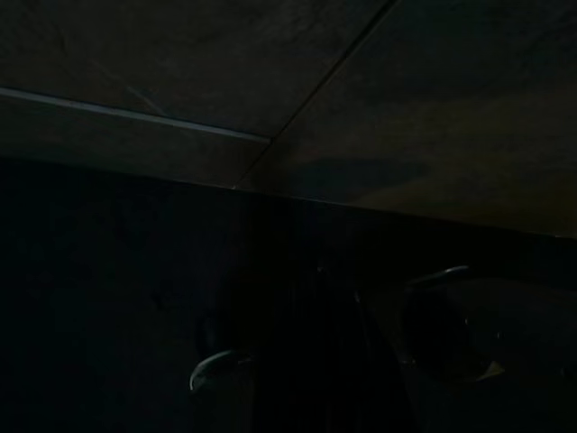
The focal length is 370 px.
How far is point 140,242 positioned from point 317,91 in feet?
1.513

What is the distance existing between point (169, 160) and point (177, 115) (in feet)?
0.557

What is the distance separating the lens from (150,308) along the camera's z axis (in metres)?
0.617

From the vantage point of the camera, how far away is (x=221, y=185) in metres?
0.649

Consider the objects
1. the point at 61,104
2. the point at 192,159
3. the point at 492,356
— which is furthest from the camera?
the point at 192,159

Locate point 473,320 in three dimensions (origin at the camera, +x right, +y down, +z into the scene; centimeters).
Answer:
(12.7, 7.3, 25.6)

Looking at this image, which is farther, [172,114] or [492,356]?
[172,114]

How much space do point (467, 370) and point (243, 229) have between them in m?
0.480

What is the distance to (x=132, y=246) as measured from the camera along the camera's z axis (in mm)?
615

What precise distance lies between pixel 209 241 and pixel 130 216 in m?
0.142

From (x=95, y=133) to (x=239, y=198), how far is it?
302 mm

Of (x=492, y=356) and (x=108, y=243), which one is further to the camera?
(x=108, y=243)

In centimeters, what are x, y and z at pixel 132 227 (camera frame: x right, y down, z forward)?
(-27.9, 1.6, 61.6)

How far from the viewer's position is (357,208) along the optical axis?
0.773 metres

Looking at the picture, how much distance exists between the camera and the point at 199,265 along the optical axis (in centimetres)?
65.4

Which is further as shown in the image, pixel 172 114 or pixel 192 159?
pixel 192 159

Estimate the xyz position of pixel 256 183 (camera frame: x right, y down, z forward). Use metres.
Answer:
(-0.065, -0.059, 0.610)

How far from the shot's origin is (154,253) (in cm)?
62.7

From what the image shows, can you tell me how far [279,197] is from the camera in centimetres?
70.4

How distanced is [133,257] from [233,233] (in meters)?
0.177

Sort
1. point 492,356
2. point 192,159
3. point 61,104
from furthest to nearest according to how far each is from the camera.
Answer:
point 192,159 → point 61,104 → point 492,356

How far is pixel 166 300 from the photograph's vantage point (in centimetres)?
62.8

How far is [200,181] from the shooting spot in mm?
635
